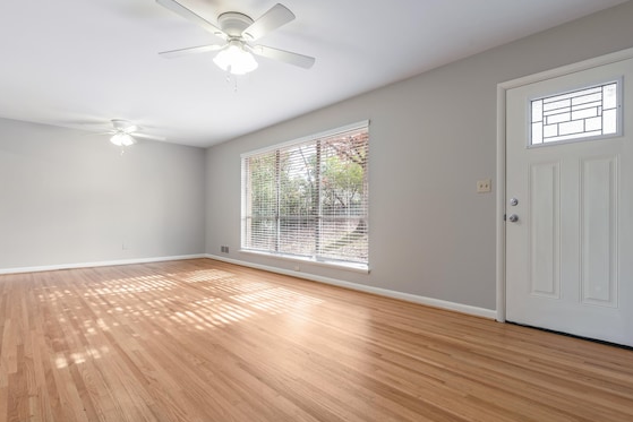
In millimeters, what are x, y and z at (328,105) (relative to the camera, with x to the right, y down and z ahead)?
(189, -1569, 4718)

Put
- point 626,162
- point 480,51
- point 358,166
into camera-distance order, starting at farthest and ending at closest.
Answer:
point 358,166
point 480,51
point 626,162

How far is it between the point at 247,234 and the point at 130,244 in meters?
2.50

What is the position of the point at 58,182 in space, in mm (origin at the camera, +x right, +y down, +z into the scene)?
(-4747, -520, 5896)

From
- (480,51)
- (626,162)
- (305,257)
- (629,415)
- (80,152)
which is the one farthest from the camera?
(80,152)

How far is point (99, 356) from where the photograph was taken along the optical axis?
2232 millimetres

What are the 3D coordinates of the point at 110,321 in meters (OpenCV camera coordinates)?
(-1.93, 1.04, 2.99)

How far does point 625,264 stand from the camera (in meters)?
2.33

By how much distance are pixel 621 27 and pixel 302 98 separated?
10.7ft

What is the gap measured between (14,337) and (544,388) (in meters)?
3.87

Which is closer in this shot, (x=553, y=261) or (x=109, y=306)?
(x=553, y=261)

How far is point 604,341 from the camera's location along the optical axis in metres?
2.41

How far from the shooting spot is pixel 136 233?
6.79m

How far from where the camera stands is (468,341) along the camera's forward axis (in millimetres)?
2473

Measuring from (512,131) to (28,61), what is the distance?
4.93 meters

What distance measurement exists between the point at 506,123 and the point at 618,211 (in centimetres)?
114

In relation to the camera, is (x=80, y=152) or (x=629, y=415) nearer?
(x=629, y=415)

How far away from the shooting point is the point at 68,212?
601 centimetres

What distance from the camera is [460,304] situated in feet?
10.5

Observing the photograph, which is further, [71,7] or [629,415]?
[71,7]

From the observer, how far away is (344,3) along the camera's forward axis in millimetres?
2460

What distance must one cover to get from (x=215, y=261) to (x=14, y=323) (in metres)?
4.08

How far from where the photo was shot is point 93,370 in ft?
6.68
